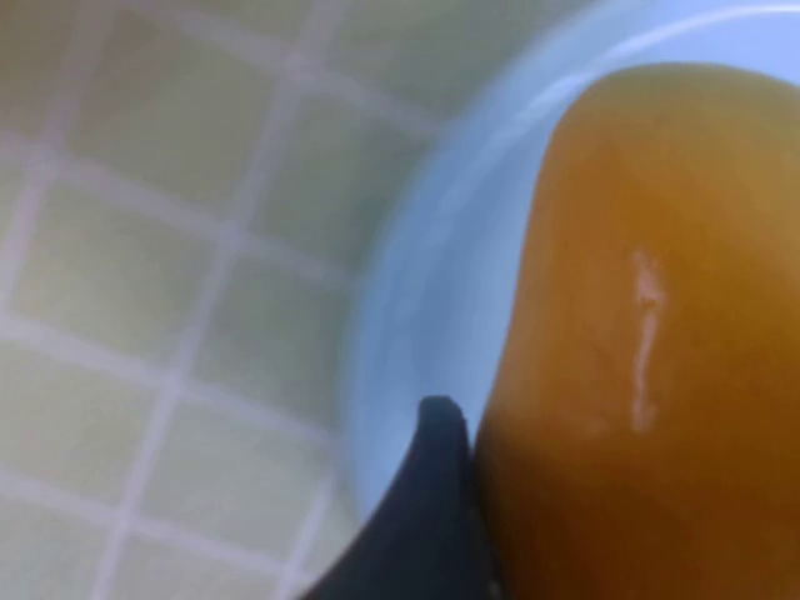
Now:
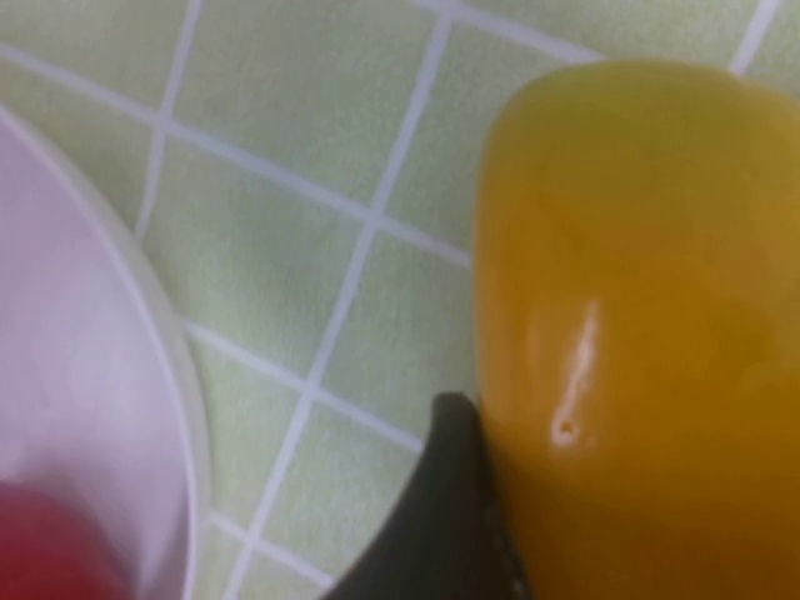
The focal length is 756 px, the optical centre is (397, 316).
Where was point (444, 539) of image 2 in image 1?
on the gripper
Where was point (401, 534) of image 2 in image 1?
on the gripper
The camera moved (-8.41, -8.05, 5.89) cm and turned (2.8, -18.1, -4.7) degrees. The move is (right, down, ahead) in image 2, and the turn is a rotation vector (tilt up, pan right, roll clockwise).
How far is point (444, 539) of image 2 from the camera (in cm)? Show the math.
In image 1: it moves with the camera, so can't triangulate
Depth by eye ≈ 8.2 cm
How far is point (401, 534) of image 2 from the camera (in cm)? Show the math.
In image 1: it moves with the camera, so can't triangulate
Depth by eye ≈ 8.3 cm
